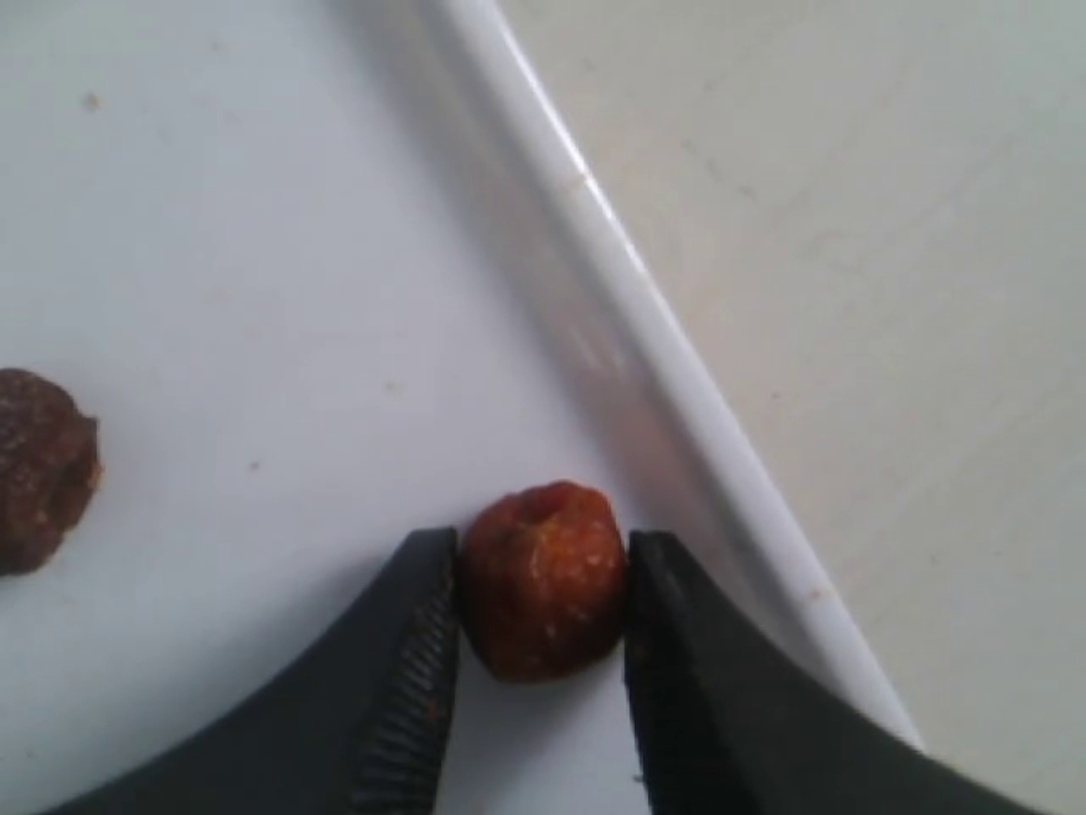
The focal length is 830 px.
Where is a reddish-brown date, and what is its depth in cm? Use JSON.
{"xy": [545, 588], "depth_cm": 10.2}
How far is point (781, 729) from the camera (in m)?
0.071
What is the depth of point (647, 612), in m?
0.101
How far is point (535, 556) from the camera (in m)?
0.103
